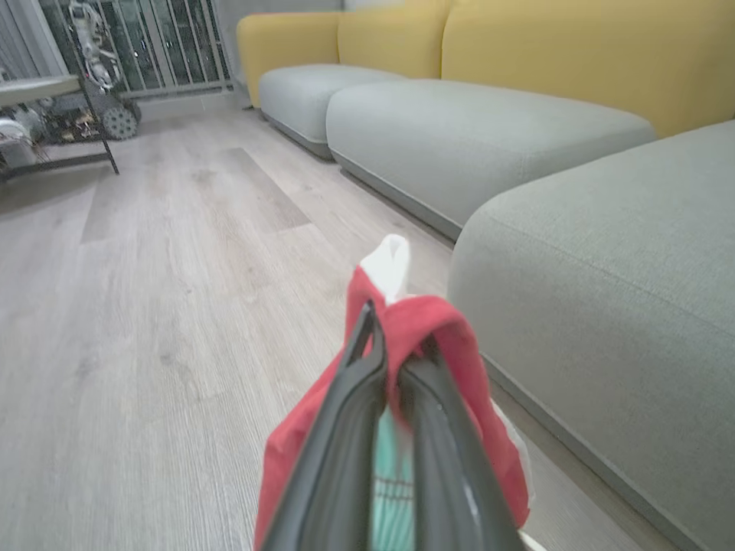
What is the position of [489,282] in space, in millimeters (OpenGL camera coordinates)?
(179, -10, -537)

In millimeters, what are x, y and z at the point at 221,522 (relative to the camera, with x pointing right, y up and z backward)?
(-208, -353, -554)

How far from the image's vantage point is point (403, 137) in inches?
44.59

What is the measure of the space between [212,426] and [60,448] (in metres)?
0.27

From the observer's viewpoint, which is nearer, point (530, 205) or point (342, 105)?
point (530, 205)

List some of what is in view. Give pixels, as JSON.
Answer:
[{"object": "clothing", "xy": [443, 325]}]

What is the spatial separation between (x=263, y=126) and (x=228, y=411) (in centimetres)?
234.9

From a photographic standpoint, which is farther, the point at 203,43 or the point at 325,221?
the point at 203,43

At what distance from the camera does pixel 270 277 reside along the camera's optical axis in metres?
1.07

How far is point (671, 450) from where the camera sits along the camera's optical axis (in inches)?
13.88

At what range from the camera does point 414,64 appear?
6.187 ft

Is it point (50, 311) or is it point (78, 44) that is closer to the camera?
point (50, 311)

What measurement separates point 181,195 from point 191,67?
2325 mm

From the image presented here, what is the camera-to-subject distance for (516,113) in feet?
3.12

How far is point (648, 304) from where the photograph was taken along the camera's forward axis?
14.09 inches

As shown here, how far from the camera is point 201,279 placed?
1094mm

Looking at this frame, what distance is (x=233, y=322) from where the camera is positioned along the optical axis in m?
0.92

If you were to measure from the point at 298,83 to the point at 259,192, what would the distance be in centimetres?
68.5
